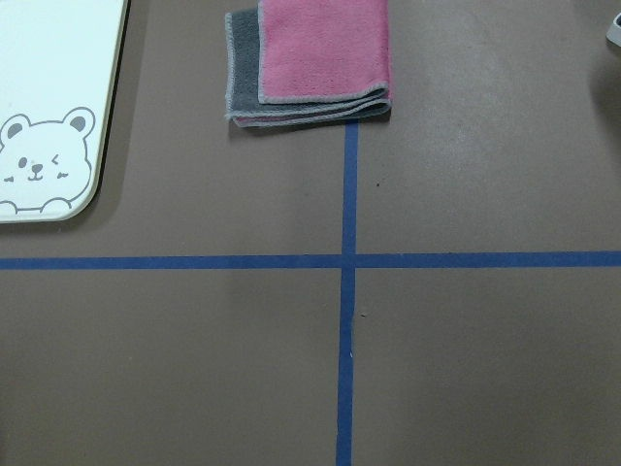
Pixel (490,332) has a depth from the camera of 28.8 cm.
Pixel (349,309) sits 31.1 cm from the camera.
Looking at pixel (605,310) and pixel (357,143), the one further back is pixel (357,143).
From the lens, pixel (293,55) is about 35.9 cm away.
